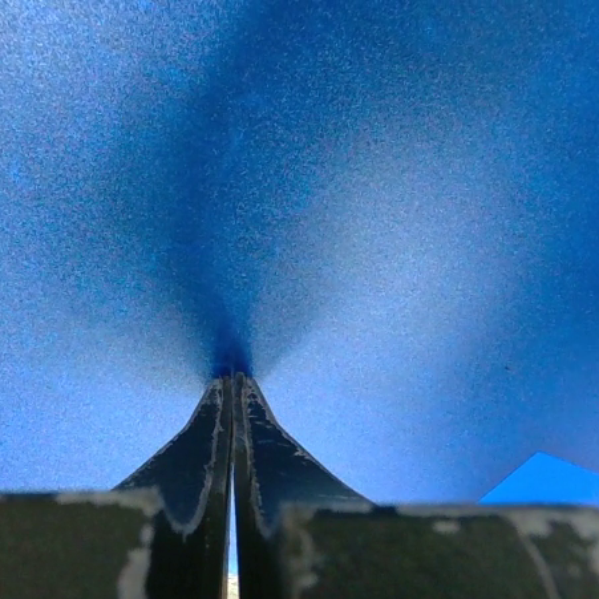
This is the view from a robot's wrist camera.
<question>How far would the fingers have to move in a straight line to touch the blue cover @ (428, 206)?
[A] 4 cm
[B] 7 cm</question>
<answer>B</answer>
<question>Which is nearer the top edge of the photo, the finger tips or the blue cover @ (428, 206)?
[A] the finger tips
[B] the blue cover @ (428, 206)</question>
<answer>B</answer>
